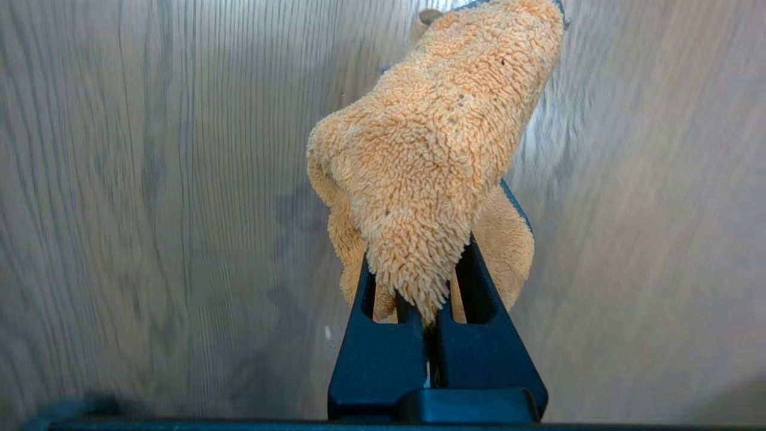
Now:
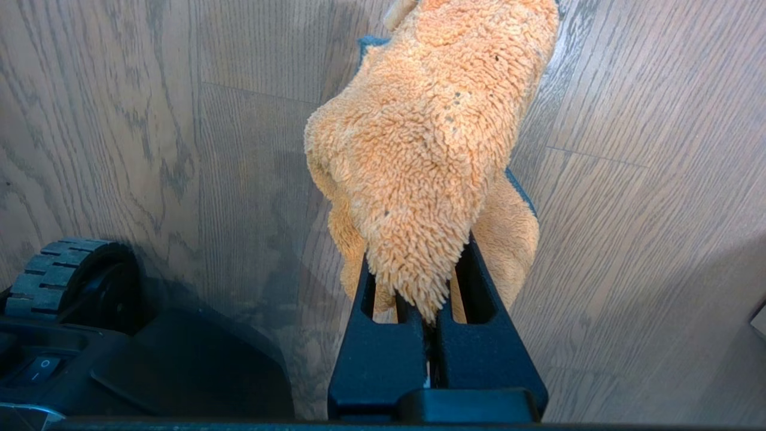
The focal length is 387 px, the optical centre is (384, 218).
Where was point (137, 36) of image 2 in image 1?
[130, 216]
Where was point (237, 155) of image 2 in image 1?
[227, 317]
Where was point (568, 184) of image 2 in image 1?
[560, 334]
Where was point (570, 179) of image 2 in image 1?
[562, 329]
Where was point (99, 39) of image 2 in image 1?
[94, 219]
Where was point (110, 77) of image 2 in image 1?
[103, 251]
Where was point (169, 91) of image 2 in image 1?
[160, 261]
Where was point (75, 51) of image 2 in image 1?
[70, 230]
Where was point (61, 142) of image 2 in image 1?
[52, 310]
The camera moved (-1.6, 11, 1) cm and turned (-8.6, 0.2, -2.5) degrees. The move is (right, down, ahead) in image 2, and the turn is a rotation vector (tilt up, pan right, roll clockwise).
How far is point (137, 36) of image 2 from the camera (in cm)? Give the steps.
Match in image 1: (130, 216)
Lens distortion: small
Without the rotation = (130, 216) rotated by (8.6, -0.2, 2.5) degrees = (126, 146)
Shift in y = 146 - 36 = 110 px
Pixels from centre = 146 - 218 = -72 px
Depth = (focal length * move down - pixels from centre * move ahead) / shift = (387 * 11 - (-72) * 1) / 110 = (4257 - (-72)) / 110 = 4329 / 110 = 39.4 cm
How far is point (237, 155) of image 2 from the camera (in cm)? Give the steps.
Match in image 1: (227, 317)
Lens distortion: small
Without the rotation = (227, 317) rotated by (8.6, -0.2, 2.5) degrees = (227, 250)
Shift in y = 250 - 155 = 95 px
Pixels from centre = 250 - 218 = 32 px
Depth = (focal length * move down - pixels from centre * move ahead) / shift = (387 * 11 - 32 * 1) / 95 = (4257 - 32) / 95 = 4225 / 95 = 44.5 cm
